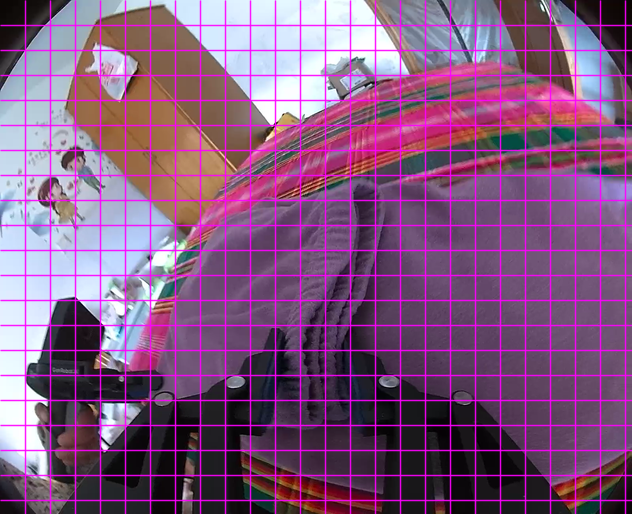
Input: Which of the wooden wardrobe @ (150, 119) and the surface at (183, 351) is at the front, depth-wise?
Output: the surface at (183, 351)
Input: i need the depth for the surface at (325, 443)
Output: 0.096 m
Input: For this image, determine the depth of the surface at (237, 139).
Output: 1.141 m
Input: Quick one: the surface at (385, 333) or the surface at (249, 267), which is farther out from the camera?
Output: the surface at (249, 267)
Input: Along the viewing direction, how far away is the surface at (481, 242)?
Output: 0.106 m
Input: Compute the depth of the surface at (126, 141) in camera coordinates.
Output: 0.983 m
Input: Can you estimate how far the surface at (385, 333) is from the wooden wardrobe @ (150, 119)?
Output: 1.421 m
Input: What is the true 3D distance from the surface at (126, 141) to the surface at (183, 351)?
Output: 1.561 m
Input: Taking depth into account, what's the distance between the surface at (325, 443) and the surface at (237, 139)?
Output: 1.385 m
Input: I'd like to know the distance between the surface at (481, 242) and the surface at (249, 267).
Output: 0.155 m
